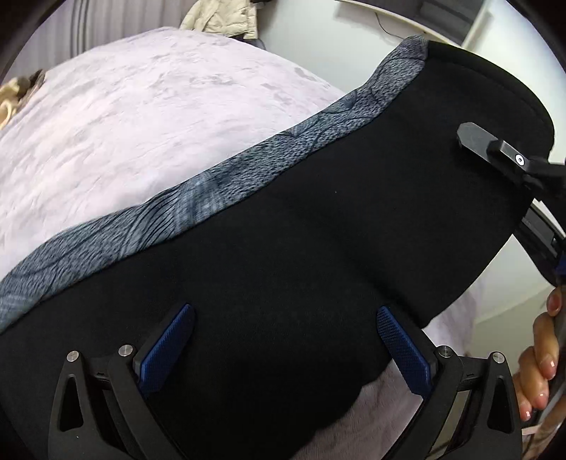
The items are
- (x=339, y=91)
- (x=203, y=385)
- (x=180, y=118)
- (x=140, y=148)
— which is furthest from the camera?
(x=339, y=91)

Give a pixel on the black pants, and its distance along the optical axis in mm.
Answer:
[301, 248], 133 mm

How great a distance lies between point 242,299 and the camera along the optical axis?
0.389ft

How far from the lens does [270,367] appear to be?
104 millimetres

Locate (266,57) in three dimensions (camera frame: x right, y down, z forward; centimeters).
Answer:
(-4.1, -44.2, 38.5)

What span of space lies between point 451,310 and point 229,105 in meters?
0.33

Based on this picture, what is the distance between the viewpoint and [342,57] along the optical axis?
0.83 meters

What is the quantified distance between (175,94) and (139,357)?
0.29m

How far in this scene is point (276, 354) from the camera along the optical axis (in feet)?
0.35

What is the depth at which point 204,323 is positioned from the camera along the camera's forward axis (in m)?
0.11

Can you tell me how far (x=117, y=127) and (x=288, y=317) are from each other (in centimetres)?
25.0

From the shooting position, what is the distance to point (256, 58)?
1.190 ft

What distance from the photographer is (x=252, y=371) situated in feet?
0.34

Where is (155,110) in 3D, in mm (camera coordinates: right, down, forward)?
(-146, -150, 186)

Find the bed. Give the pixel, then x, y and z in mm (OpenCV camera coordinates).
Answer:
(142, 124), at (-149, -124, 171)

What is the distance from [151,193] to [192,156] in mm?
49

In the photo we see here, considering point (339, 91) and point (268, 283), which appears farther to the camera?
point (339, 91)

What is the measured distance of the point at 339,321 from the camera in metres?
0.11

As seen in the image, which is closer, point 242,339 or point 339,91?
point 242,339
